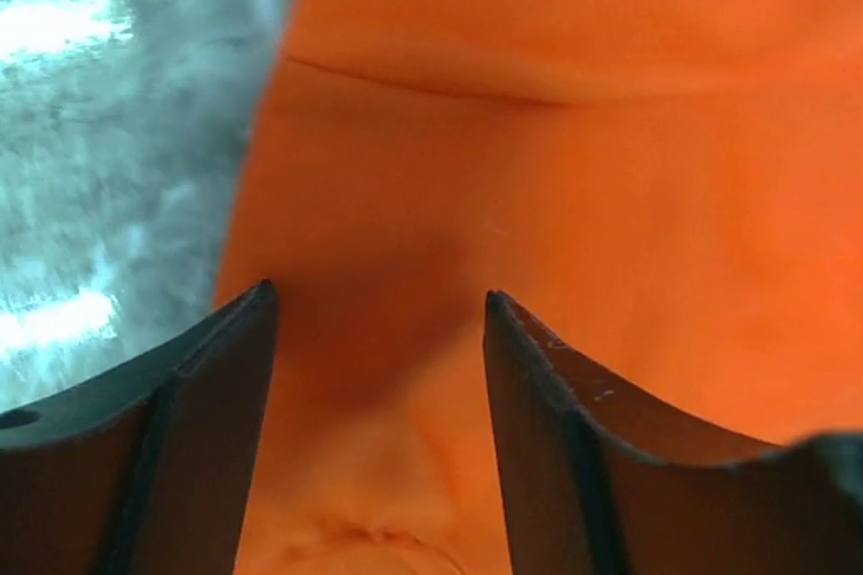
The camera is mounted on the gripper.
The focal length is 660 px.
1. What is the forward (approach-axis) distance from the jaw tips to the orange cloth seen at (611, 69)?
0.052 m
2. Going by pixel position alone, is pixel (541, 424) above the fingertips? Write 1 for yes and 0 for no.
0
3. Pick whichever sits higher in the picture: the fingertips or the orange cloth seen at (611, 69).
the orange cloth seen at (611, 69)
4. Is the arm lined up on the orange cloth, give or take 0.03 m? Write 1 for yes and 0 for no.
0
